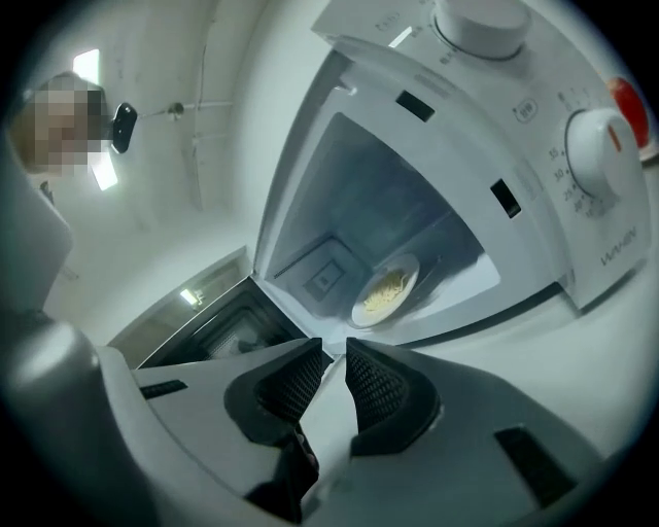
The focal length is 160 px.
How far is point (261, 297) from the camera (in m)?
0.278
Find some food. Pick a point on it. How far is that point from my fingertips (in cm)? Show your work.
Where the fingertips would meet: at (320, 336), depth ≈ 10.7 cm
Food: at (385, 291), depth ≈ 20.2 cm
Ahead = object depth − fingertip depth = 20.2 − 10.7 = 9.5 cm
Right of the fingertips ≈ 8.1 cm
Down from the fingertips ≈ -1.5 cm
Straight-line distance = √(ahead² + right² + down²) = √(9.5² + 8.1² + (-1.5)²) = 12.6 cm
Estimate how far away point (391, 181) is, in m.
0.306
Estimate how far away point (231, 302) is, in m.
0.250
